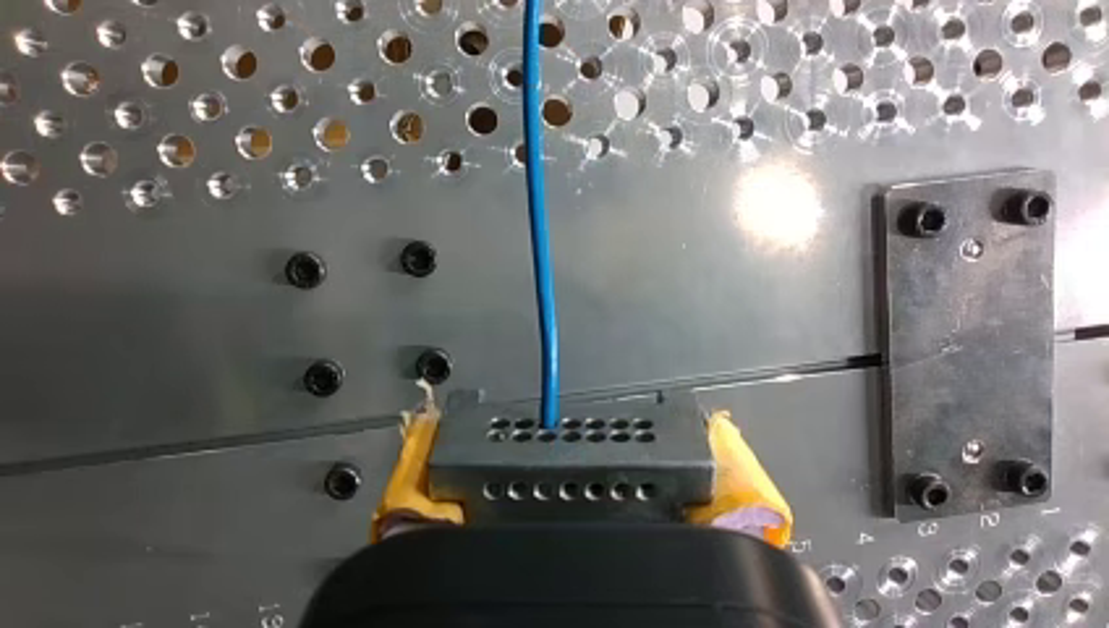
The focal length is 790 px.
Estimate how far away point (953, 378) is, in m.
0.230
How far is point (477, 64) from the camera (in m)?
0.208
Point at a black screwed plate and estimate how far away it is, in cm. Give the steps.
Pixel: (963, 344)
Edge pixels: (962, 177), (973, 509)
Apparent size = √((973 - 962)² + (509 - 177)²) = 332 px
True size ≈ 9.9 cm
Depth = focal length · true size / apparent size = 790 · 9.9 / 332 = 23.6 cm
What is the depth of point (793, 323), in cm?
22.8
